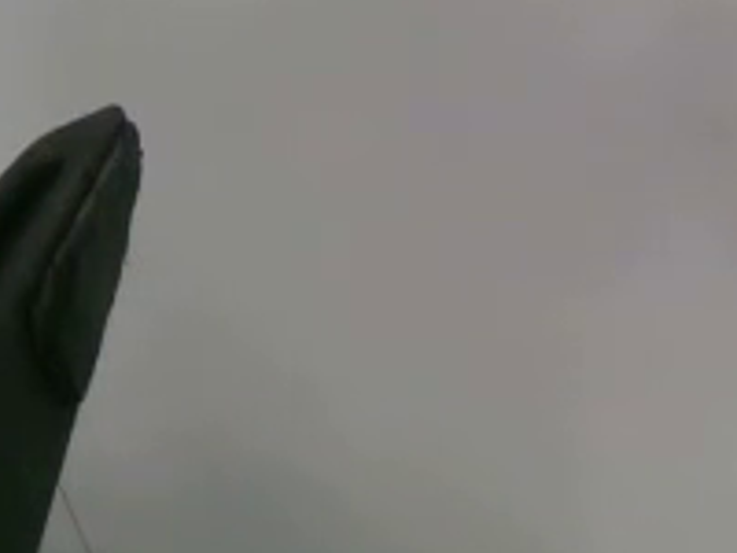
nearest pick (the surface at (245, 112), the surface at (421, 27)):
the surface at (421, 27)
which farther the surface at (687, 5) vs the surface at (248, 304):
the surface at (248, 304)
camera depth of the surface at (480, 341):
14 in
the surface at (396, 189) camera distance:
13 in
